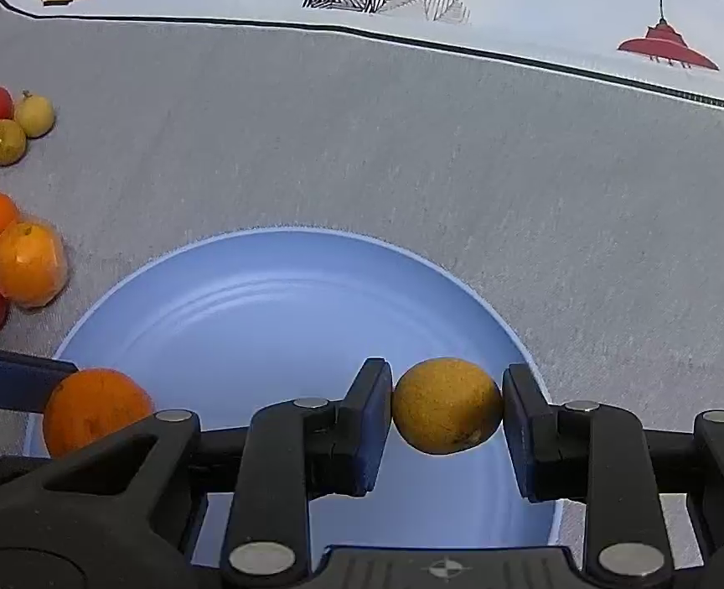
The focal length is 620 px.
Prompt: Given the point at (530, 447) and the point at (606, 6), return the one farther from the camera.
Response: The point at (606, 6)

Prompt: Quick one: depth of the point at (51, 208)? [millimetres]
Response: Approx. 312 mm

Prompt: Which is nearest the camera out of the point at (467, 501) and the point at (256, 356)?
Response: The point at (467, 501)

